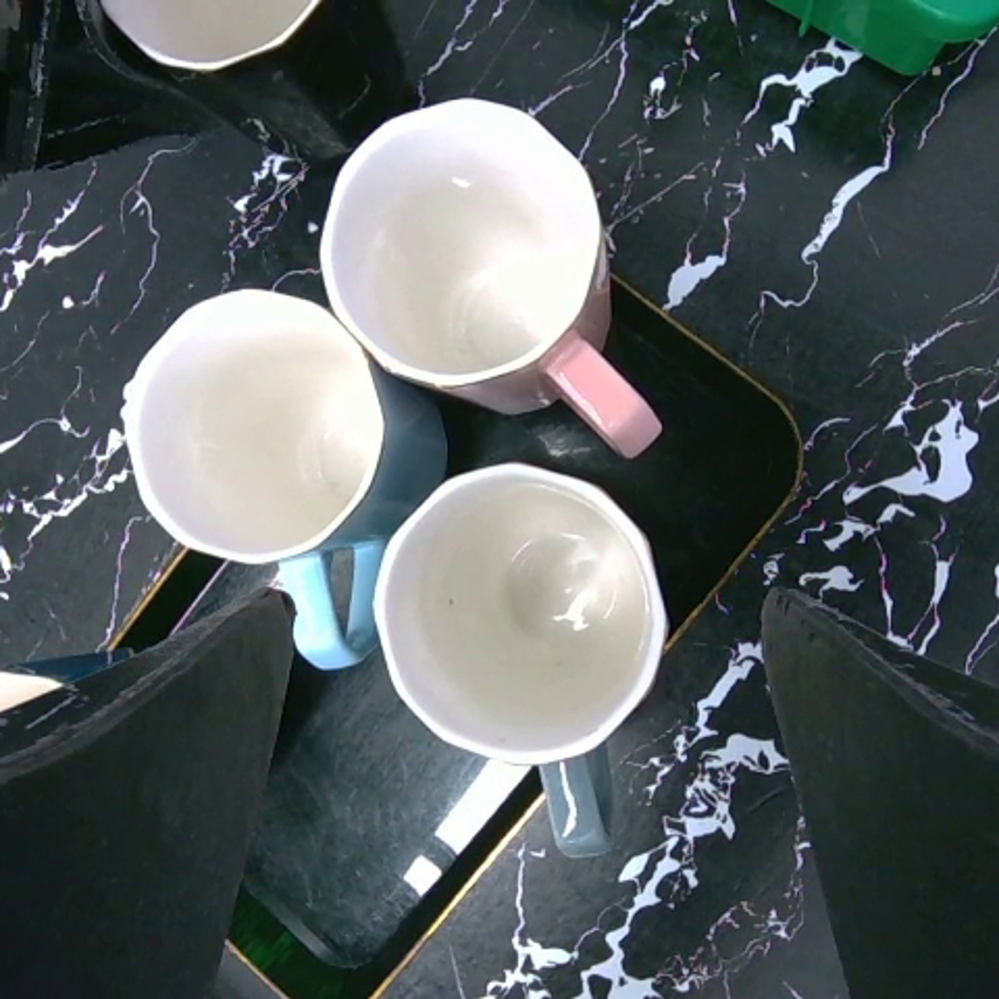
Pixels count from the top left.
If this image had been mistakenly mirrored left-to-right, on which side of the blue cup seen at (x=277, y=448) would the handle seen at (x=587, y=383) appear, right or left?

left

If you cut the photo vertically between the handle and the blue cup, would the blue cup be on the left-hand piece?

yes

